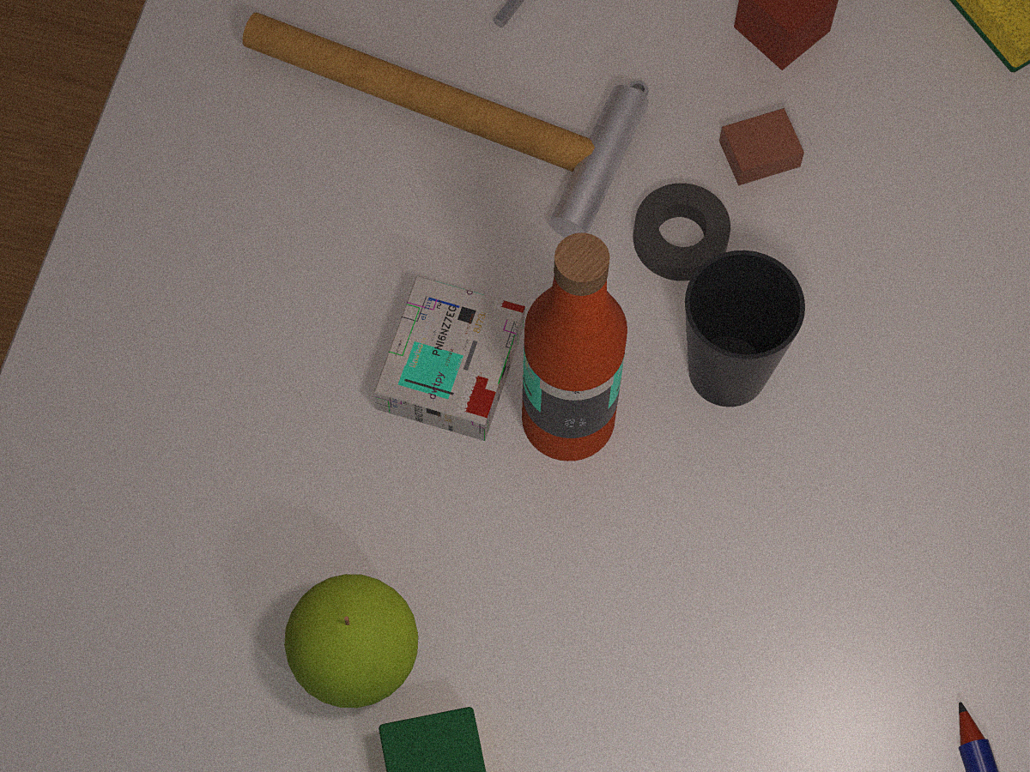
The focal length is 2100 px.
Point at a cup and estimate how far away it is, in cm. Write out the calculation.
Position in the image: (740, 322)
Edges: (686, 328), (799, 328)
Size in the image = 799 − 686 = 113 px
True size ≈ 7.1 cm
Distance from the camera = focal length × true size ÷ size in the image = 2100 × 7.1 ÷ 113 = 131.9 cm
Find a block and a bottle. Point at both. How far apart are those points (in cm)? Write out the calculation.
Block: at (761, 147), depth ≈ 140.2 cm
Bottle: at (573, 354), depth ≈ 119.5 cm
Gap in the image plane ≈ 19.4 cm
Depth gap = 140.2 − 119.5 = 20.7 cm
Straight-line distance = √(gap in the image plane² + depth gap²) = √(19.4² + 20.7²) = 28.4 cm
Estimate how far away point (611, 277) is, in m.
1.387
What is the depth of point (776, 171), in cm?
141.3
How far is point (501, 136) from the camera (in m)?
1.406
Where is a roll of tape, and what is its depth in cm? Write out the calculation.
Position in the image: (685, 207)
Edges: (640, 259), (717, 199)
Size in the image = √((717 − 640)² + (259 − 199)²) = 98 px
True size ≈ 6.6 cm
Distance from the camera = focal length × true size ÷ size in the image = 2100 × 6.6 ÷ 98 = 141.4 cm
